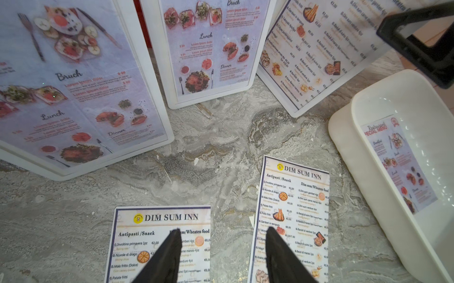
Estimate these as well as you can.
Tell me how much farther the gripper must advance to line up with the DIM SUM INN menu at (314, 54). 21.7 centimetres
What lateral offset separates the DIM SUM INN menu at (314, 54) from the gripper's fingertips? 14.3 centimetres right
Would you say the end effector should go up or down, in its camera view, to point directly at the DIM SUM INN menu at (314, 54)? up
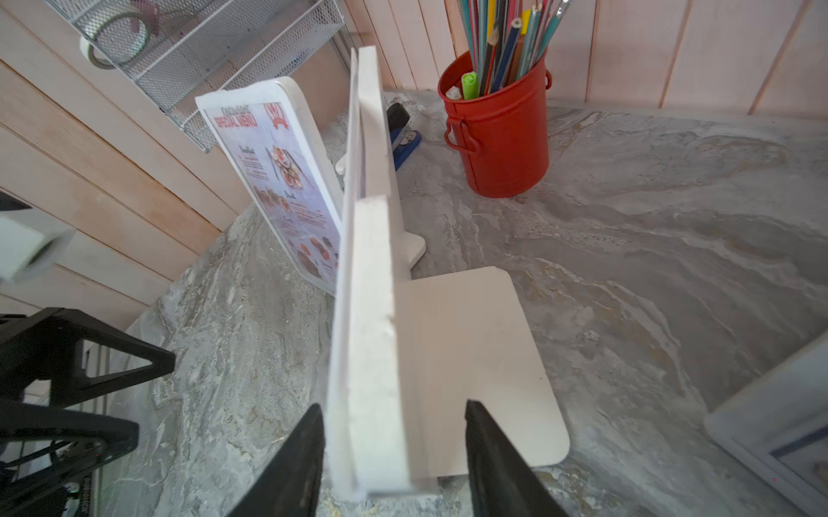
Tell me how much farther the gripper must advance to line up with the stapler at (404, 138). 41.2 centimetres
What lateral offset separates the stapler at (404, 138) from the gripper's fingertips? 0.7 centimetres right
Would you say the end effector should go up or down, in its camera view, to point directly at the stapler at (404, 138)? up
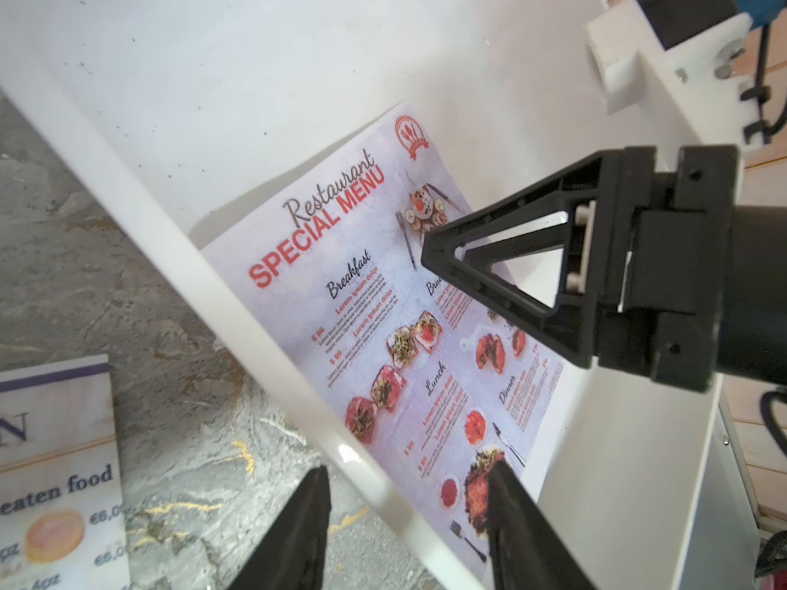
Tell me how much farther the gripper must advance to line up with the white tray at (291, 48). 12.6 centimetres
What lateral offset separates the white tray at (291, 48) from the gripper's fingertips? 5.2 centimetres left
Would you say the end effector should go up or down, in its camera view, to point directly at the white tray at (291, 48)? up
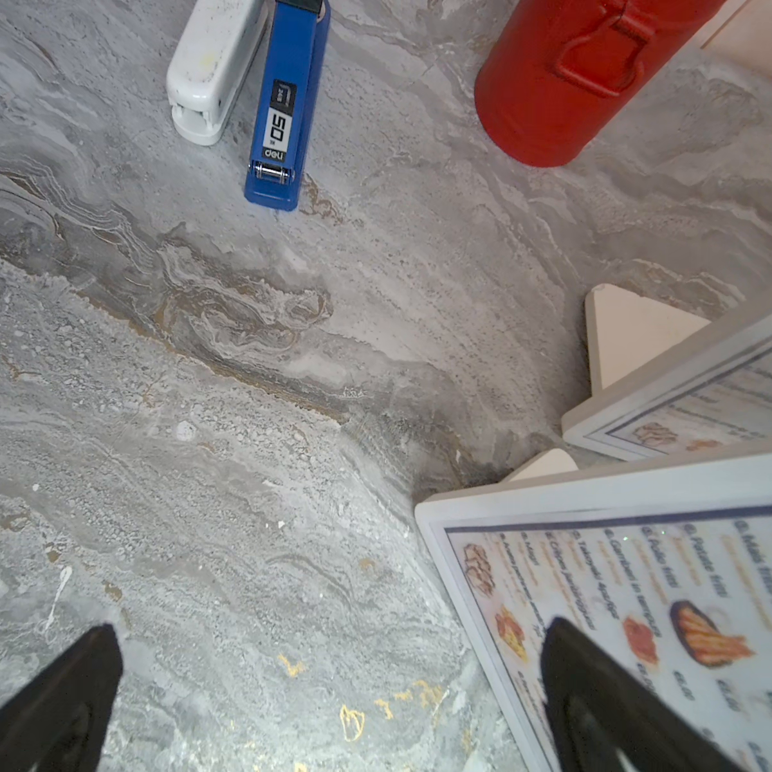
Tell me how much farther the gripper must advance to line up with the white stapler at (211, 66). 21.7 centimetres
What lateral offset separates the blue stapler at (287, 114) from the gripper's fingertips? 2.2 centimetres left
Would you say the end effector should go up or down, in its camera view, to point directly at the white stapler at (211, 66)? up
